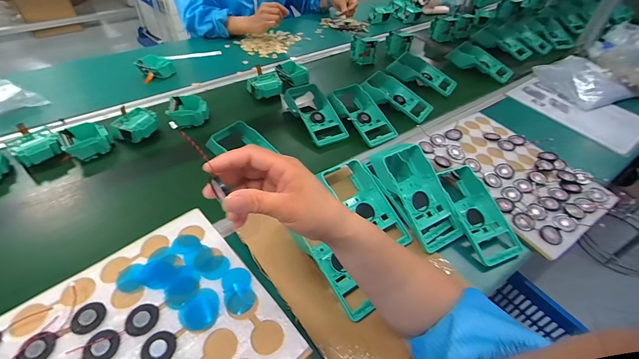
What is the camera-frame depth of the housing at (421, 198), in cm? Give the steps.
Edge pixels: (390, 147), (446, 245)
Actual size across the line of sight ≈ 19.4 cm
Size in pixels = √((446 - 390)² + (245 - 147)²) = 113 px
Focal length ≈ 320 px
Distance = focal length × actual size / size in pixels = 320 × 19.4 / 113 = 54.9 cm
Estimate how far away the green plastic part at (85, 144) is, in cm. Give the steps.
Edge pixels: (62, 149), (109, 134)
Actual size across the line of sight ≈ 10.2 cm
Size in pixels = √((109 - 62)² + (149 - 134)²) = 49 px
Distance = focal length × actual size / size in pixels = 320 × 10.2 / 49 = 66.6 cm
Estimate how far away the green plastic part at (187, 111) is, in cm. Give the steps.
Edge pixels: (165, 112), (209, 112)
Actual size across the line of sight ≈ 9.9 cm
Size in pixels = 209 - 165 = 44 px
Distance = focal length × actual size / size in pixels = 320 × 9.9 / 44 = 72.0 cm
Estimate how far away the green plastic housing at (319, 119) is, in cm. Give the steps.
Edge pixels: (295, 86), (337, 141)
Actual size across the line of sight ≈ 16.0 cm
Size in pixels = √((337 - 295)² + (141 - 86)²) = 69 px
Distance = focal length × actual size / size in pixels = 320 × 16.0 / 69 = 74.2 cm
